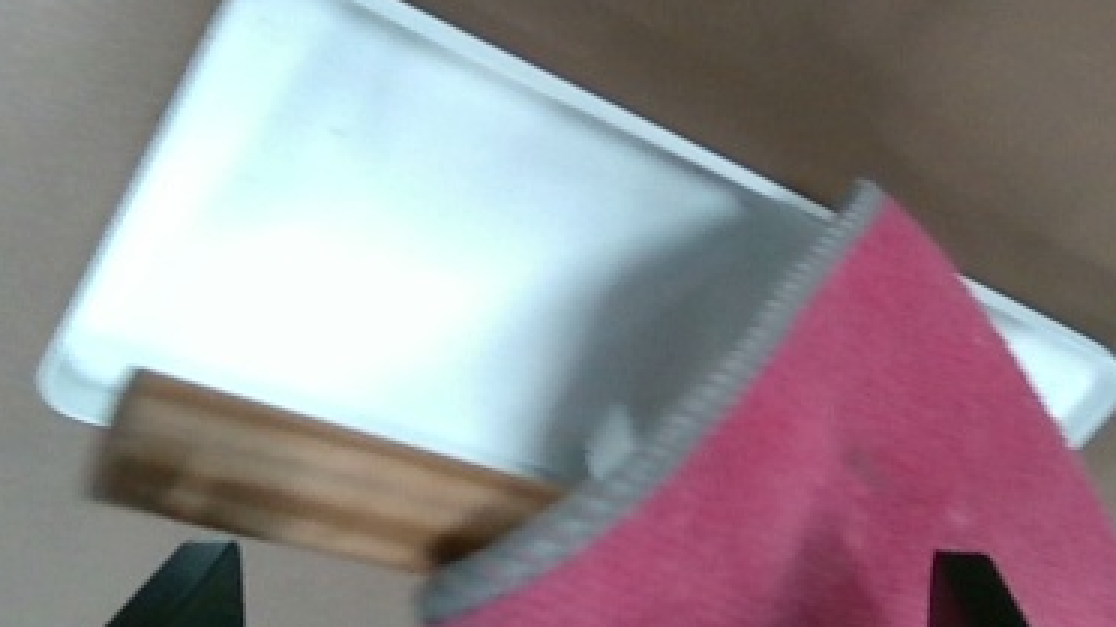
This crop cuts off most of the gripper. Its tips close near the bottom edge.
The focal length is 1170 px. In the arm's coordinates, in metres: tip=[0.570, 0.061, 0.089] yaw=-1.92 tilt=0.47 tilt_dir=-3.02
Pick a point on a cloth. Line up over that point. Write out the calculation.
Cloth: pixel (805, 586)
Going straight down, the gripper lands at: (590, 617)
Gap right in the picture ≈ 0.029 m
Gap up in the picture ≈ 0.008 m
Picture right, in the arm's axes = (cos(yaw), sin(yaw)) = (cos(-1.92), sin(-1.92)) = (-0.342, -0.940)
Picture up, in the arm's axes = (-sin(yaw), cos(yaw)) = (0.940, -0.342)
Move = gap right × picture right + gap up × picture up = 0.029 × (-0.342, -0.940) + 0.008 × (0.940, -0.342) = (-0.002, -0.030) m
Goal = tip + move = (0.570, 0.061) + (-0.002, -0.030) = (0.568, 0.031) m
Length of the move = √((-0.002)² + (-0.030)²) = 0.030 m
Lined up to begin with (within 0.02 m)? 0.030 ≥ 0.02, so no
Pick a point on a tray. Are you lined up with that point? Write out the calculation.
Tray: pixel (388, 259)
Going straight down, the gripper lands at: (590, 617)
Gap right in the picture ≈ -0.025 m
Gap up in the picture ≈ 0.006 m
Picture right, in the arm's axes = (cos(yaw), sin(yaw)) = (cos(-1.92), sin(-1.92)) = (-0.342, -0.940)
Picture up, in the arm's axes = (-sin(yaw), cos(yaw)) = (0.940, -0.342)
Move = gap right × picture right + gap up × picture up = -0.025 × (-0.342, -0.940) + 0.006 × (0.940, -0.342) = (0.014, 0.021) m
Goal = tip + move = (0.570, 0.061) + (0.014, 0.021) = (0.584, 0.082) m
Length of the move = √(0.014² + 0.021²) = 0.025 m
Lined up (within 0.02 m)? 0.025 ≥ 0.02, so no
